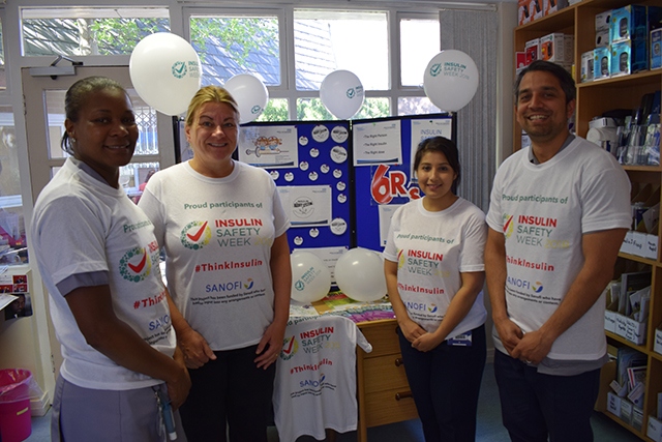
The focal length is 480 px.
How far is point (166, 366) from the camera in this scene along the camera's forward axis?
1343mm

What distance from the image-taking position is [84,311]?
1.15 meters

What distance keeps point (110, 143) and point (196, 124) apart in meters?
0.44

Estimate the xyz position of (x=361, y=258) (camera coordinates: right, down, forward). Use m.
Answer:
(0.16, 0.20, 2.58)

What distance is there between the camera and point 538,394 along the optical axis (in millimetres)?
1631

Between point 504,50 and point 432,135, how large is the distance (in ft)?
3.59

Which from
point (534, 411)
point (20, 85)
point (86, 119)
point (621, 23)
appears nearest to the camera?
point (86, 119)

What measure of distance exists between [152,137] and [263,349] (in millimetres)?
1963

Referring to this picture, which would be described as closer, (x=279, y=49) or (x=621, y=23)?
(x=621, y=23)

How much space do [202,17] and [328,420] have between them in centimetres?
258

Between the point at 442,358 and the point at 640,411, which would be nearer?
the point at 442,358

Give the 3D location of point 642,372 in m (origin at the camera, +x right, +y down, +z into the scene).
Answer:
(1.71, 0.83, 2.62)

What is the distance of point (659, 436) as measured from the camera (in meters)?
2.42

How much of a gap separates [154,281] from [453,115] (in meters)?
1.96

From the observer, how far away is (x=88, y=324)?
1.16 m

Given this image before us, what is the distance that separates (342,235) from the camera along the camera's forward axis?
9.56ft

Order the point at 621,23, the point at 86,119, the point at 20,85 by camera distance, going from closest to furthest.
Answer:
1. the point at 86,119
2. the point at 621,23
3. the point at 20,85

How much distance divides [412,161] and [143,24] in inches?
78.1

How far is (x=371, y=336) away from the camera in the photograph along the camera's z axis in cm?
248

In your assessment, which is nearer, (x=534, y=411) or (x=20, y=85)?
(x=534, y=411)

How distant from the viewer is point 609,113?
272 centimetres

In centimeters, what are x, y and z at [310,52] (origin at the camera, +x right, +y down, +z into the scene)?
(-14, -117, 333)

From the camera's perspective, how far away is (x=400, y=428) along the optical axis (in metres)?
2.82
